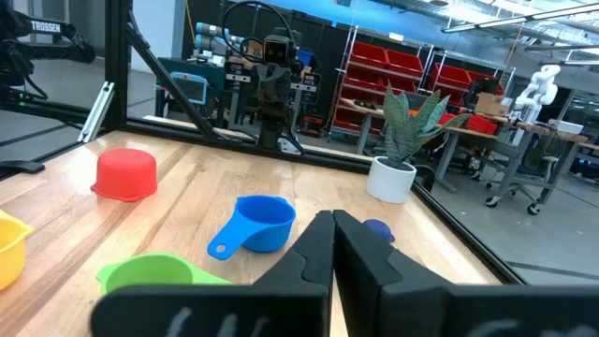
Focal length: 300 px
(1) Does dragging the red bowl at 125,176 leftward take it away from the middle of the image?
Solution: Yes.
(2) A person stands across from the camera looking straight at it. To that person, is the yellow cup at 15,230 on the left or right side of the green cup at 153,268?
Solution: Right.
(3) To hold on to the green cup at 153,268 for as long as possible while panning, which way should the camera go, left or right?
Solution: Left.
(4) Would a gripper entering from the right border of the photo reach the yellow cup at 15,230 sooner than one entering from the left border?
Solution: No.
